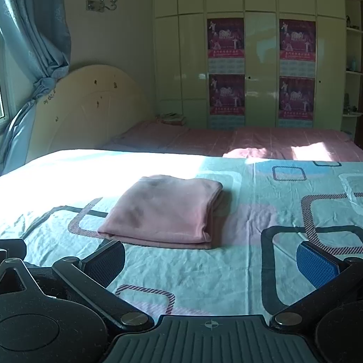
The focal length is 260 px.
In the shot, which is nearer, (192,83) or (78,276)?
(78,276)

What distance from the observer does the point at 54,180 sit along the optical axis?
850mm

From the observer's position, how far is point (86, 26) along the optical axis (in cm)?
158.0

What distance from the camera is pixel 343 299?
60mm

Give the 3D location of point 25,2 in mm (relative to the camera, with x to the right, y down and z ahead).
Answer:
(-817, -875, 908)

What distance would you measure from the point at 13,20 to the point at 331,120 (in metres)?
2.969

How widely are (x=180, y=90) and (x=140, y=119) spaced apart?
657 mm

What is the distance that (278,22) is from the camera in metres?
2.211

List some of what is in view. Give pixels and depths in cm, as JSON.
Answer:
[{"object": "blue curtain", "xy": [29, 25], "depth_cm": 98.3}, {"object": "cream wardrobe", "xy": [261, 42], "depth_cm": 237.1}, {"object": "pink cover", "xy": [265, 144], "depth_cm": 175.5}, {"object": "rounded headboard", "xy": [89, 105], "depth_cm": 171.0}]

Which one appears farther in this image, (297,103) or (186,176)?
(297,103)

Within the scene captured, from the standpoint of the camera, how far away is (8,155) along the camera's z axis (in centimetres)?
111.5

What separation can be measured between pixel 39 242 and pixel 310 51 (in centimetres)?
282.4

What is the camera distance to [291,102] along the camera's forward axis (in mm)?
2561

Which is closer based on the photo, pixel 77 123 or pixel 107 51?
pixel 77 123

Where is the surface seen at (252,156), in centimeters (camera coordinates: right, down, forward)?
(41.9, -14.8, 152.4)

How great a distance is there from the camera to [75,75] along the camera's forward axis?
1.512 m

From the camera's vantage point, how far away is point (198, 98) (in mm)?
2838

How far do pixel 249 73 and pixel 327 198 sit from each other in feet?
7.515
